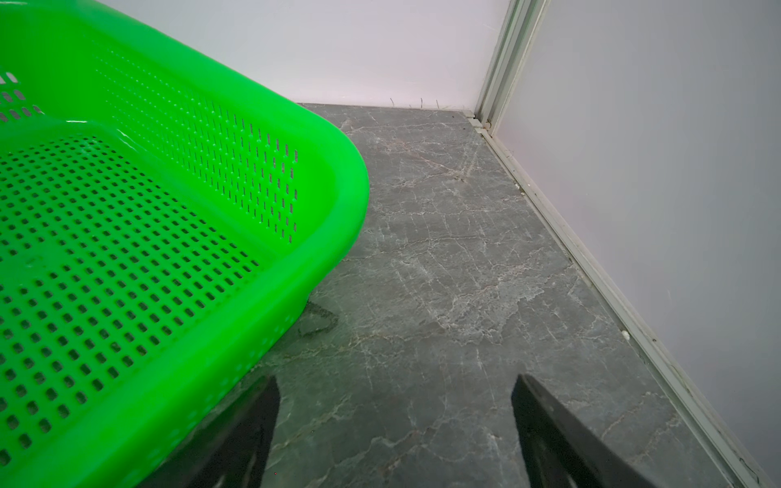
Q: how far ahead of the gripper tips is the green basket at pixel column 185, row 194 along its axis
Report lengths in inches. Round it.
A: about 6 inches
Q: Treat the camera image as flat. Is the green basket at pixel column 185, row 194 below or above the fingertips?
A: above
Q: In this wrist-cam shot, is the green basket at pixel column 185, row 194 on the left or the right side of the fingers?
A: left
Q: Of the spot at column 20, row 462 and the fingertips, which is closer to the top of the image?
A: the fingertips
